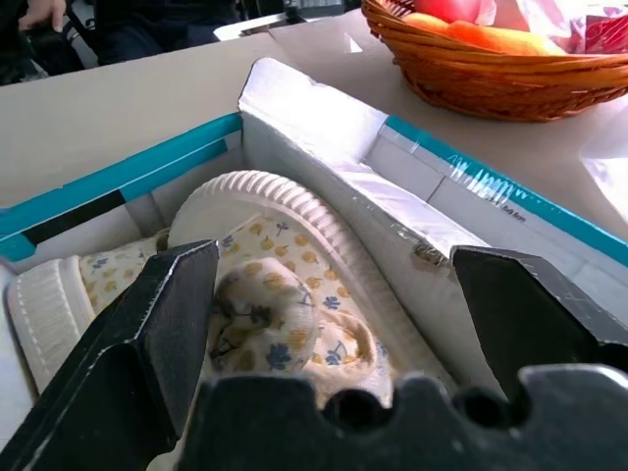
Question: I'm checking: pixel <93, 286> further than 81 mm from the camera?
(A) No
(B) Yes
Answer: (B)

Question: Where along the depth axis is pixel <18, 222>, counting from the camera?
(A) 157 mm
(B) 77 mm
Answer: (A)

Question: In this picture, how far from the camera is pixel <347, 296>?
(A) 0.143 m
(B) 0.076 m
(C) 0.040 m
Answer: (A)

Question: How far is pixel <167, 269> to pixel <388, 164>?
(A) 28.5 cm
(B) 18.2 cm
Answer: (B)

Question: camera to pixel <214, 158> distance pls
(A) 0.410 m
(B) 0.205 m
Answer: (B)

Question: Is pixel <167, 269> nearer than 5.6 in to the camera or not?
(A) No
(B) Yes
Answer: (B)

